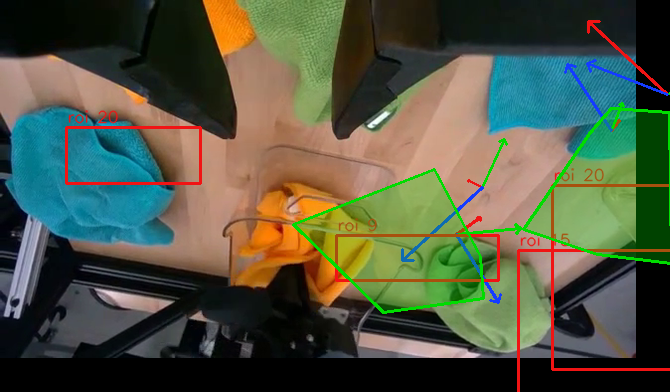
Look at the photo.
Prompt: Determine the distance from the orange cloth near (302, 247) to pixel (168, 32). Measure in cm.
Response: Roughly 32.1 cm

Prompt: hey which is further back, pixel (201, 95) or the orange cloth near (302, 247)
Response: The orange cloth near (302, 247)

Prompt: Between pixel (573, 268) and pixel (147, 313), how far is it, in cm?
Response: Roughly 73.0 cm

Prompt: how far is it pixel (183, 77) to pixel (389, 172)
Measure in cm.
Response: Roughly 29.4 cm

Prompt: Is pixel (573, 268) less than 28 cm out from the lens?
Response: No

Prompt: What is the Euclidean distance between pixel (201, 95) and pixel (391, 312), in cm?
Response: Roughly 54.2 cm

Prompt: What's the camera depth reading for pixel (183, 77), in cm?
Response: Roughly 7.1 cm

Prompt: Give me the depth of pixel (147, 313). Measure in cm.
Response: Roughly 63.5 cm

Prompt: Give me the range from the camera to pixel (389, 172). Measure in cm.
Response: Roughly 34.4 cm

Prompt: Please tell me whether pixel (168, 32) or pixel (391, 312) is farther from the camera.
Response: Pixel (391, 312)

